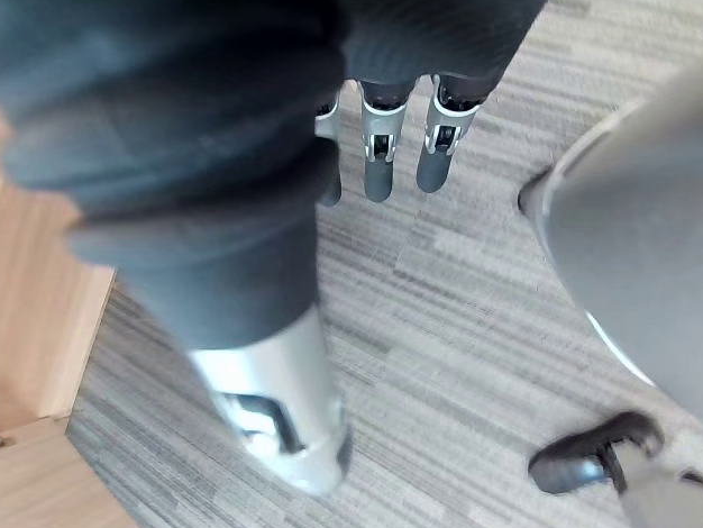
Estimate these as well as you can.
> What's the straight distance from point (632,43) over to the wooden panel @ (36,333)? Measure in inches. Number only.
50.6
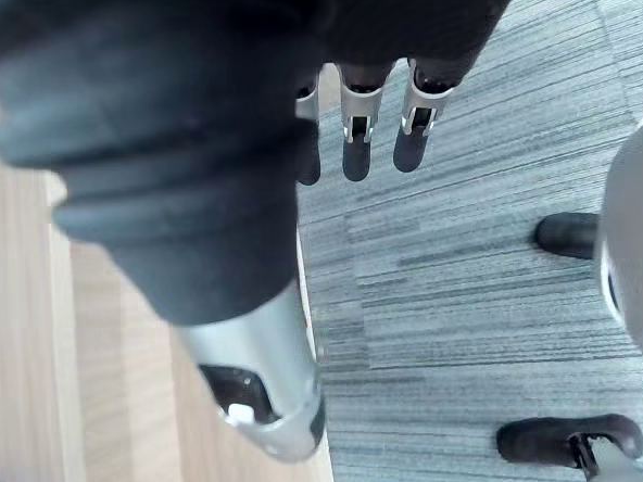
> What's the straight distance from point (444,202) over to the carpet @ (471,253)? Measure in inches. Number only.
4.1
